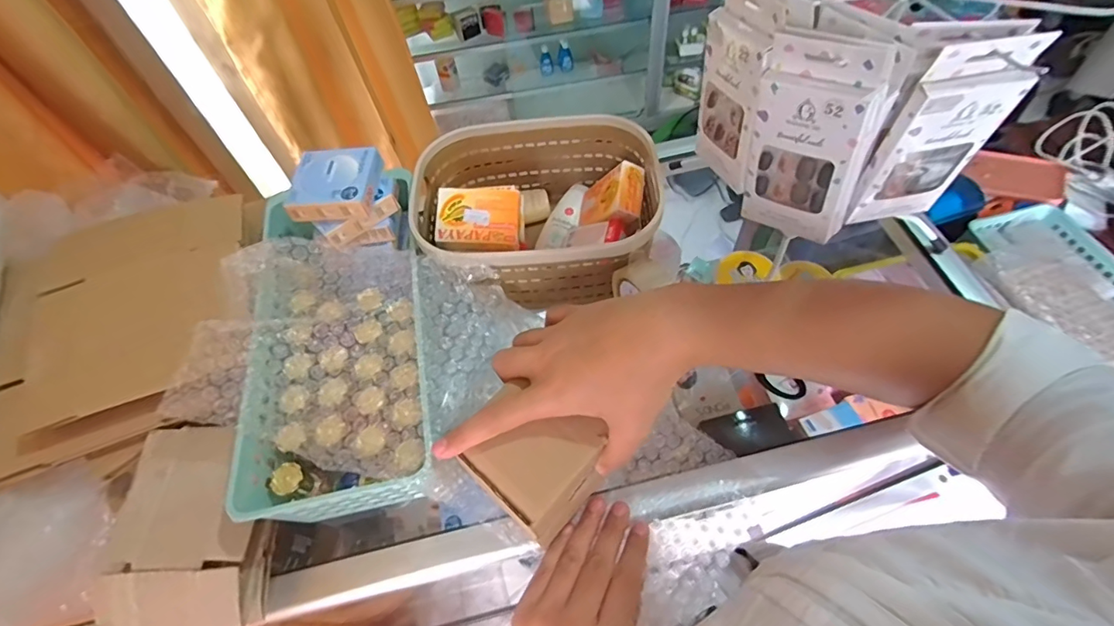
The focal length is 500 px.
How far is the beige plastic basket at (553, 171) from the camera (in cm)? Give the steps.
Endpoints: (408, 211), (663, 211)
Physical span ≈ 24.1 cm
Span in the image = 663 - 408 = 255 px
Distance = focal length * physical span / span in the image = 500 * 24.1 / 255 = 47.3 cm
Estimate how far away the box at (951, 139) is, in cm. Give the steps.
Endpoints: (1014, 37), (856, 223)
Physical span ≈ 16.7 cm
Span in the image = sqrt((1014 - 856)^2 + (223 - 37)^2) = 244 px
Distance = focal length * physical span / span in the image = 500 * 16.7 / 244 = 34.2 cm
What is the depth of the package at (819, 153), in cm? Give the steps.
Endpoints: (855, 39), (817, 243)
Physical span ≈ 14.5 cm
Span in the image = sqrt((855 - 817)^2 + (243 - 39)^2) = 208 px
Distance = focal length * physical span / span in the image = 500 * 14.5 / 208 = 34.9 cm
